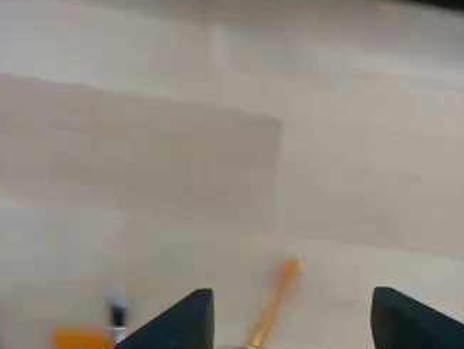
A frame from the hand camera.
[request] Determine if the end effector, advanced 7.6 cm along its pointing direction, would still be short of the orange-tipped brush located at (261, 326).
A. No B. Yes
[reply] A. No
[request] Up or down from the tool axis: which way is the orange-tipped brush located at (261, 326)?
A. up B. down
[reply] B. down
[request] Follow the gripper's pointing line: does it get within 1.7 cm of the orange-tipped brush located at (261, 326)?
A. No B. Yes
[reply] A. No
